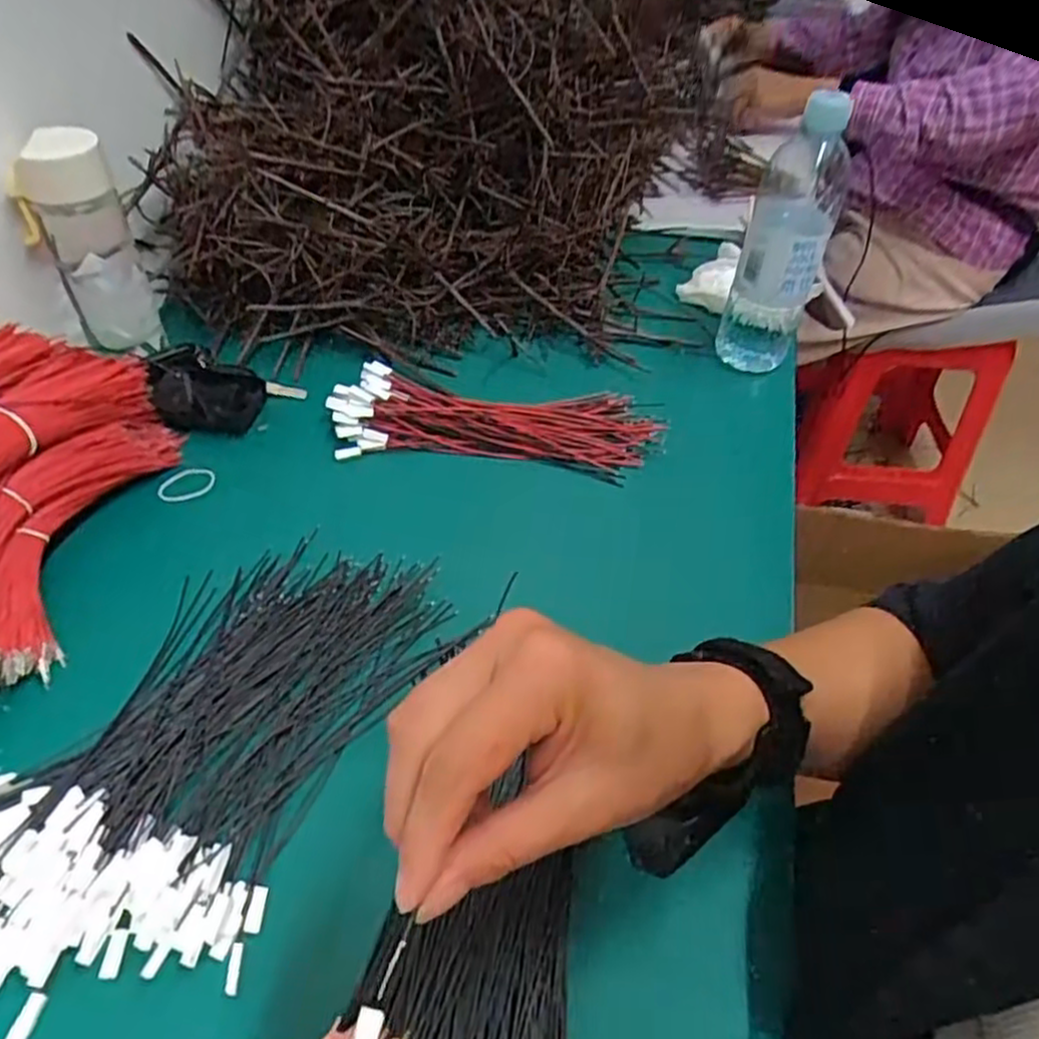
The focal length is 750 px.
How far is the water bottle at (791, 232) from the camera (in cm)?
63.6
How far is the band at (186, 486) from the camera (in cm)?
56.0
